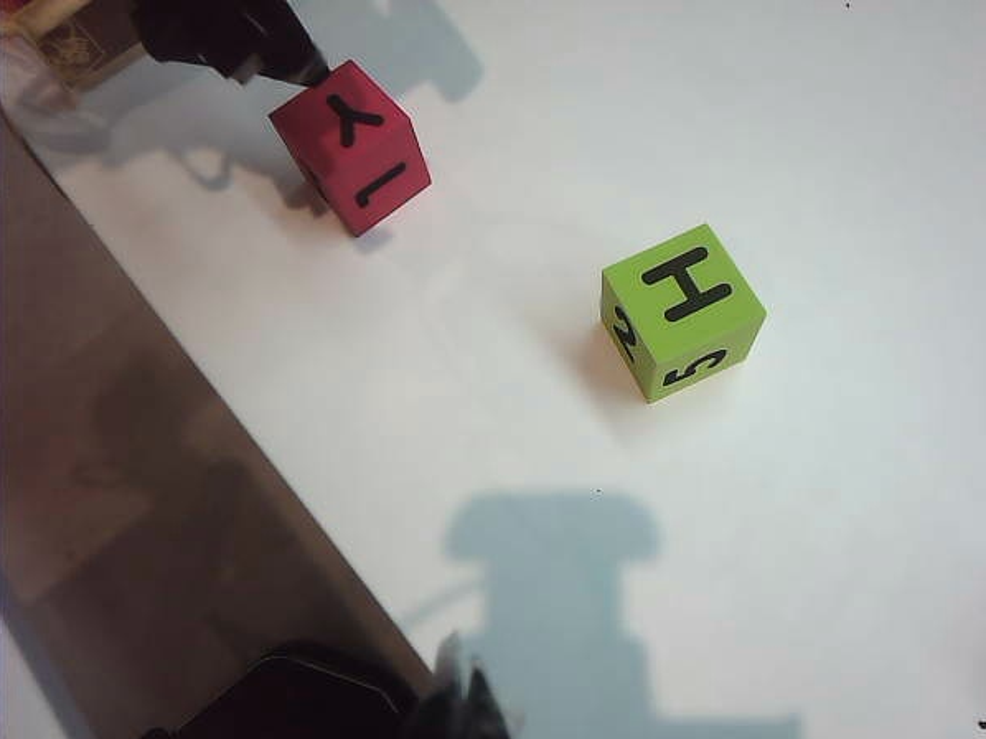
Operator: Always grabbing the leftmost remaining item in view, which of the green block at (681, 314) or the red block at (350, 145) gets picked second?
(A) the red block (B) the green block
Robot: B
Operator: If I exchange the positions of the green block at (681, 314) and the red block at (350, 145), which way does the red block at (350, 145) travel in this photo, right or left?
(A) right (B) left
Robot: A
